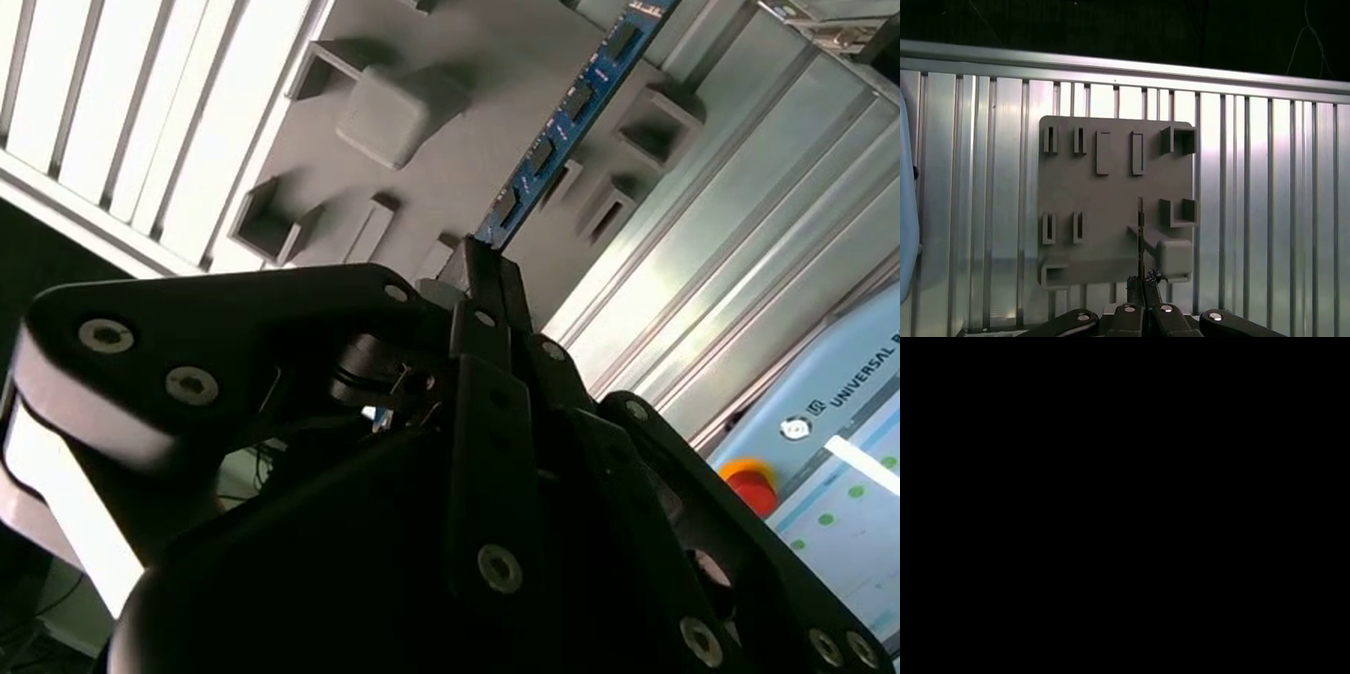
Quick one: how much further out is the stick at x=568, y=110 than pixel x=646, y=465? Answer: ~53 mm.
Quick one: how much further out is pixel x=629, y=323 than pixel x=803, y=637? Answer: ~305 mm.
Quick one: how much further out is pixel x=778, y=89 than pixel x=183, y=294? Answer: ~228 mm.
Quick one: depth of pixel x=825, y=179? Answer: ~331 mm.
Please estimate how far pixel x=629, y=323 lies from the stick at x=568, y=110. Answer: ~242 mm.
